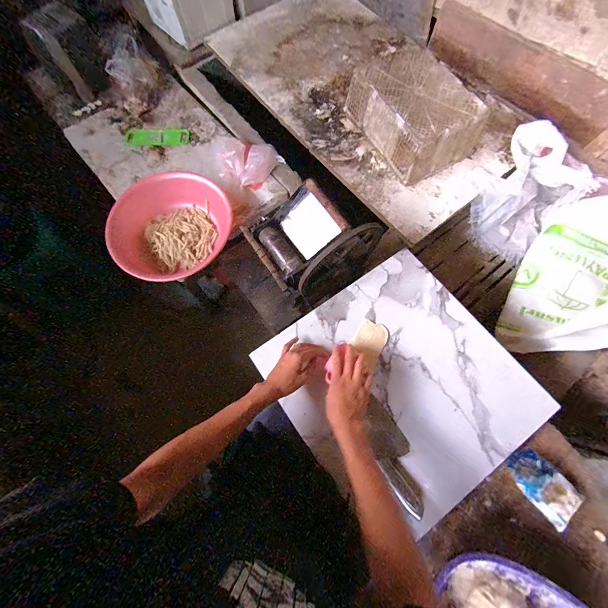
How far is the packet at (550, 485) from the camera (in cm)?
57.2
